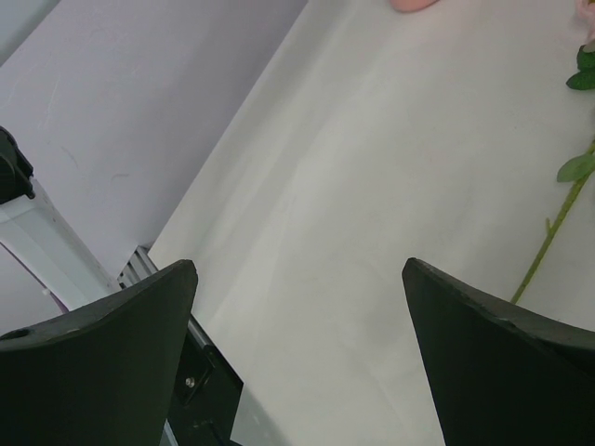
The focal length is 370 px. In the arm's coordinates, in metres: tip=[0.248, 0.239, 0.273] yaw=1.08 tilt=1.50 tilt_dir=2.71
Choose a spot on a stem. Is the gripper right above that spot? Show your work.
Stem: at (579, 183)
Going straight down, the gripper lands at: (474, 372)
Offset right in the picture ~ 0.131 m
Offset up in the picture ~ 0.143 m
Picture right, in the arm's axes = (cos(yaw), sin(yaw)) = (cos(1.08), sin(1.08)) = (0.471, 0.882)
Picture up, in the arm's axes = (-sin(yaw), cos(yaw)) = (-0.882, 0.471)
Move = offset right * picture right + offset up * picture up = 0.131 * (0.471, 0.882) + 0.143 * (-0.882, 0.471) = (-0.064, 0.183) m
New position = tip + move = (0.248, 0.239) + (-0.064, 0.183) = (0.184, 0.422) m
Length of the move = sqrt((-0.064)**2 + 0.183**2) = 0.194 m
Lined up (within 0.02 m)? 0.194 >= 0.02, so no
